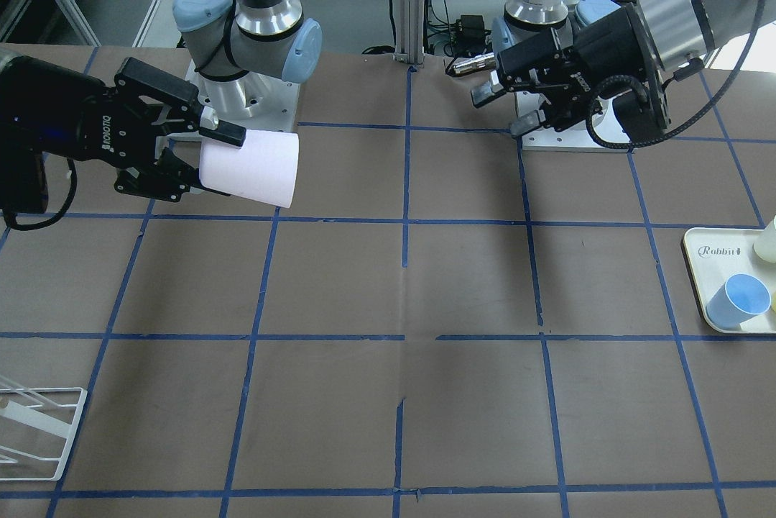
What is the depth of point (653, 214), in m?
1.003
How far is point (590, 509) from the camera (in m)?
0.734
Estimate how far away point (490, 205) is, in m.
0.996
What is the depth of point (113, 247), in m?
0.908
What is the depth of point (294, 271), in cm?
90.5
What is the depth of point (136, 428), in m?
0.761
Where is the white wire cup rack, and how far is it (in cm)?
(26, 433), 74.4 cm
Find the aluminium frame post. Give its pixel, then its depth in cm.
(409, 14), 109.0 cm
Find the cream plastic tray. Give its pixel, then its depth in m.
(714, 256), 0.959 m
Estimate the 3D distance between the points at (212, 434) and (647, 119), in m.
0.731
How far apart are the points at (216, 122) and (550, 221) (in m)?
0.676
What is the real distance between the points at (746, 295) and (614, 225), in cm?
25.7
